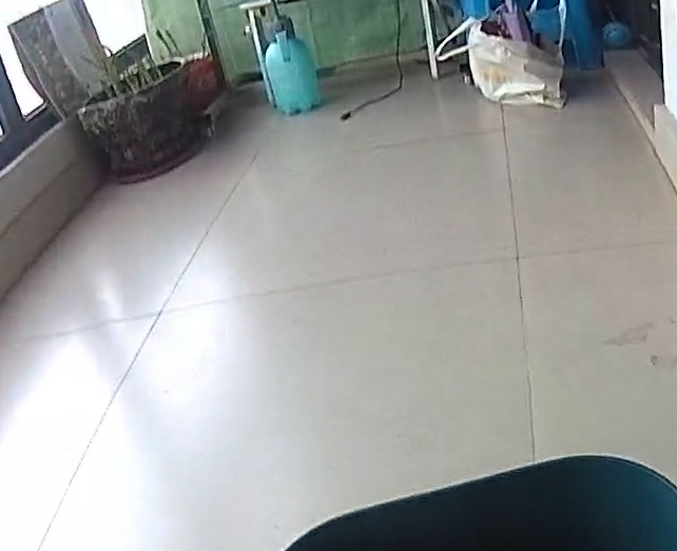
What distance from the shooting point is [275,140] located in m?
1.97

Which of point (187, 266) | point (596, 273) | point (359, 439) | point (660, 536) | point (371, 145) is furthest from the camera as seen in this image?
point (371, 145)

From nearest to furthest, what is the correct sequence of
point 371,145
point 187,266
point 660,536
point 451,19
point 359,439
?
point 660,536 < point 359,439 < point 187,266 < point 371,145 < point 451,19

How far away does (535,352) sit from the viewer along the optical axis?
956mm

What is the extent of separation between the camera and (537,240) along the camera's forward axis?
3.969 ft

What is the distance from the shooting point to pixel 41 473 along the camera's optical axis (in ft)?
3.30

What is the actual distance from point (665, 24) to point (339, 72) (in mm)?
1220

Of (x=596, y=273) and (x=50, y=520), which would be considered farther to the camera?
(x=596, y=273)

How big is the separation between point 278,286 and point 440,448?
0.51 m

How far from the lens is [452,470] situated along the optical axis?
814 mm

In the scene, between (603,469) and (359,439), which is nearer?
(603,469)

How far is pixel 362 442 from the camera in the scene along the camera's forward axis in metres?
0.89

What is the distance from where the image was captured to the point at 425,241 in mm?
1286

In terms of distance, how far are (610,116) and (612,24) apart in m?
0.45

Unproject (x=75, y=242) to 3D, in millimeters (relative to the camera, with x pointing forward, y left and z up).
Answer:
(1741, 605, 97)

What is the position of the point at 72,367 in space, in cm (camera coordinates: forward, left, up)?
(123.7, 44.1, -13.5)

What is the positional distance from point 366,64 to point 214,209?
0.87m

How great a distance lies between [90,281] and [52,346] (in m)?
0.22

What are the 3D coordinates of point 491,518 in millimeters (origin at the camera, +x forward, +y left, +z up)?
(398, -82, -129)

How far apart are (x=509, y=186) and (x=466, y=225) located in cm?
15.7

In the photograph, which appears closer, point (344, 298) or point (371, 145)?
point (344, 298)

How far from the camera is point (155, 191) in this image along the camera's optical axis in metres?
1.89

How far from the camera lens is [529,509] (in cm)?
39.5
